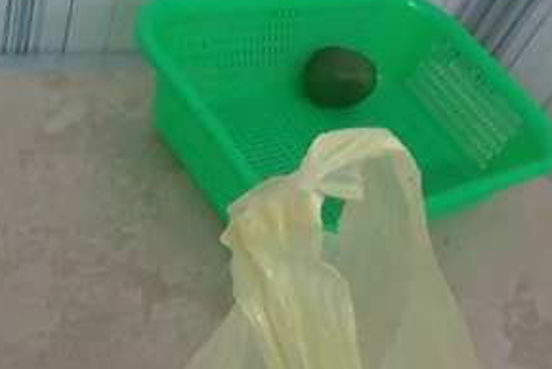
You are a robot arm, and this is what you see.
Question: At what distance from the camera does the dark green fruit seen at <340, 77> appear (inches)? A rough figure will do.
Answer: 28 inches

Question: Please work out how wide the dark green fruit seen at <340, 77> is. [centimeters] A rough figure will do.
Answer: 7 centimeters

